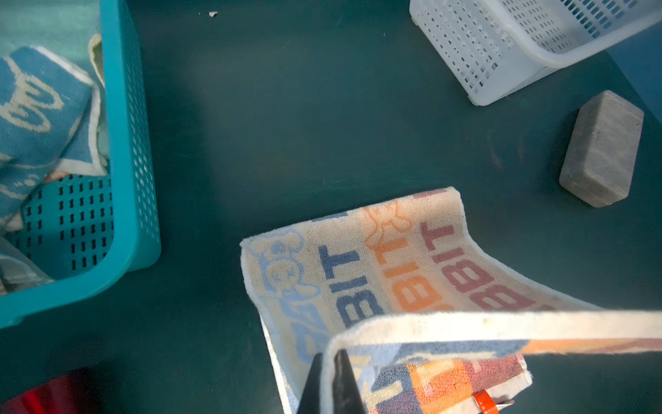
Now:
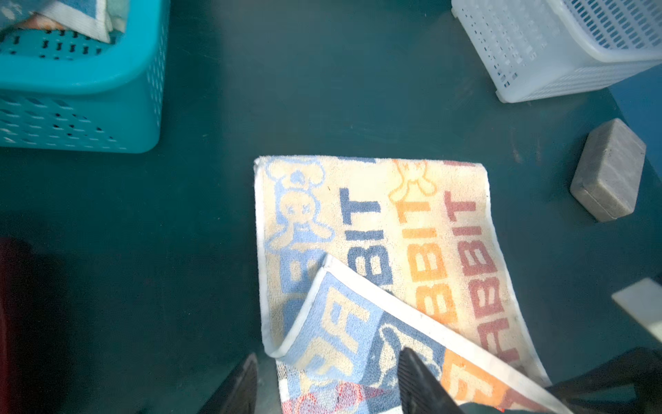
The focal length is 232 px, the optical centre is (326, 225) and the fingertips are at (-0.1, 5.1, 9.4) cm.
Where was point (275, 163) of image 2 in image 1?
[256, 241]
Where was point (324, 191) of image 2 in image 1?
[304, 253]
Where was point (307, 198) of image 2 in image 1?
[289, 263]
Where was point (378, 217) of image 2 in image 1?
[358, 265]
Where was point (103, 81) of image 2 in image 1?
[109, 281]
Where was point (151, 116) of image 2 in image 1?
[150, 241]
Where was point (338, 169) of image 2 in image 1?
[313, 231]
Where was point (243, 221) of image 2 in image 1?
[239, 297]
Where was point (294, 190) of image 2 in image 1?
[277, 259]
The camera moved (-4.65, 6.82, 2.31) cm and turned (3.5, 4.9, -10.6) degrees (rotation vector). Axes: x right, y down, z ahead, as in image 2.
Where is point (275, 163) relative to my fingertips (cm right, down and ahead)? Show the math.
Match in image 1: (256, 241)
Lens distortion: small
Corrected for the turn = (256, 241) rotated by (-3.5, -4.9, 10.6) degrees = (230, 240)
Disparity in y = 240 − 163 = 77 px
Pixels from centre = 240 − 225 = 15 px
Depth = (focal length × move down − pixels from centre × move ahead) ÷ disparity = (232 × 6.82 − 15 × 2.31) ÷ 77 = (1582.24 − 34.65) ÷ 77 = 1547.59 ÷ 77 = 20.1 cm
Right of the camera ≈ -4.4 cm
Down from the camera ≈ -5.1 cm
Offset = (right, down, depth) − fingertips = (-4.4, -5.1, 20.1) − (-0.1, 5.1, 9.4) = (-4.3, -10.2, 10.7) cm
Between the fingers? no
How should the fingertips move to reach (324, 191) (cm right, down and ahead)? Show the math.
Match in image 1: (304, 253)
Lens distortion: small
Corrected for the turn = (304, 253) rotated by (-3.5, -4.9, 10.6) degrees = (277, 261)
Disparity in y = 261 − 191 = 70 px
Pixels from centre = 261 − 225 = 36 px
Depth = (focal length × move down − pixels from centre × move ahead) ÷ disparity = (232 × 6.82 − 36 × 2.31) ÷ 70 = (1582.24 − 83.16) ÷ 70 = 1499.08 ÷ 70 = 21.4 cm
Right of the camera = (x − centre x) × depth ÷ focal length = (324 − 326) × 21.4 ÷ 232 = -0.2 cm
Down from the camera = (y − centre y) × depth ÷ focal length = (191 − 225) × 21.4 ÷ 232 = -3.1 cm
Offset = (right, down, depth) − fingertips = (-0.2, -3.1, 21.4) − (-0.1, 5.1, 9.4) = (-0.1, -8.2, 12.0) cm
Between the fingers? no
